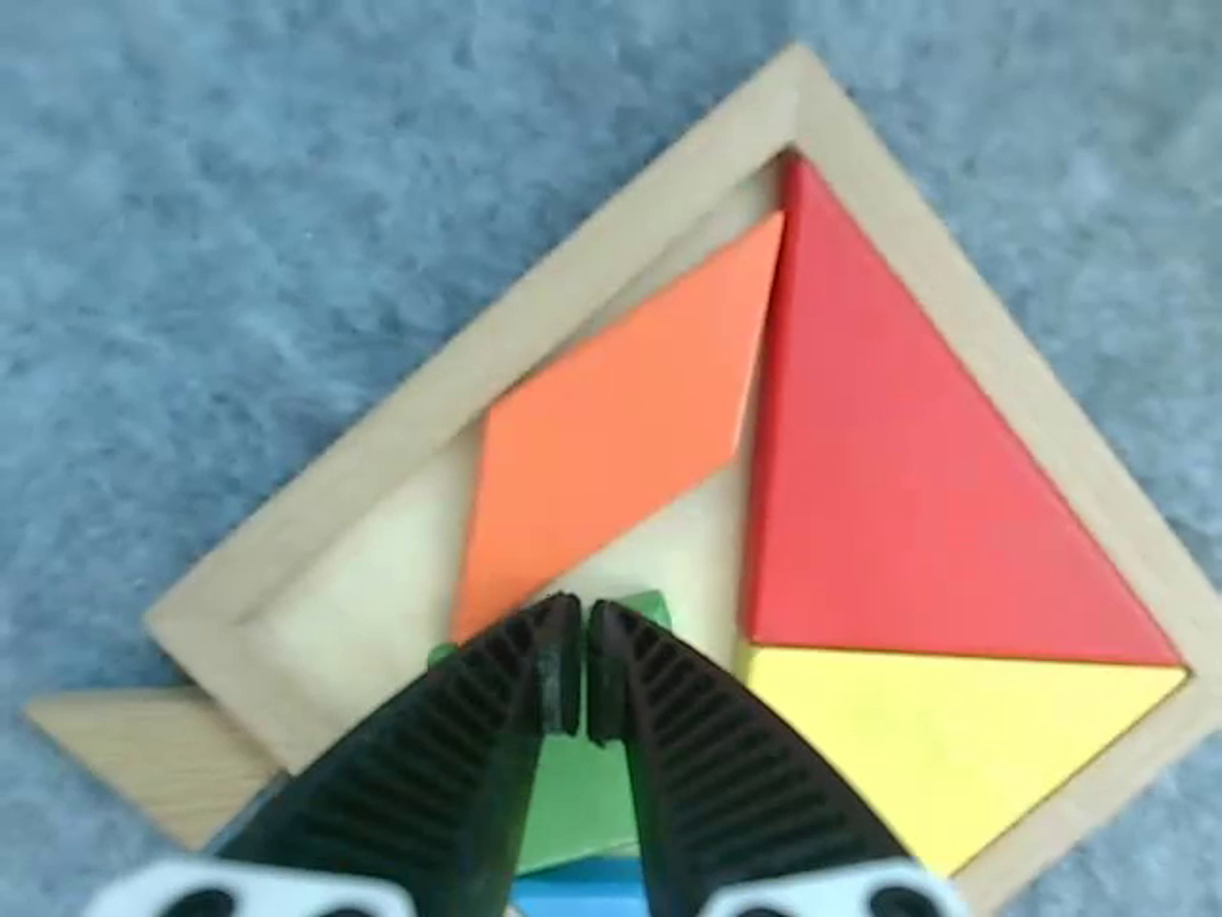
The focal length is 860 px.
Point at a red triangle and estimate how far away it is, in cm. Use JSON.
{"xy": [898, 497], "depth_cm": 12.7}
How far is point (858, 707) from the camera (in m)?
0.13
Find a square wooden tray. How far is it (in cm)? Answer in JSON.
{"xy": [499, 362], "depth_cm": 12.0}
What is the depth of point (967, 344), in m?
0.12
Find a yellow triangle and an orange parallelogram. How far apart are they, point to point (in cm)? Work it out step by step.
Yellow triangle: at (936, 734), depth ~ 13.3 cm
Orange parallelogram: at (611, 430), depth ~ 12.1 cm
Difference in the image plane ~ 6.8 cm
Depth difference = 13.3 - 12.1 = 1.2 cm
Distance = sqrt(difference in the image plane**2 + depth difference**2) = sqrt(6.8**2 + 1.2**2) = 6.9 cm
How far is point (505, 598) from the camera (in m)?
0.12
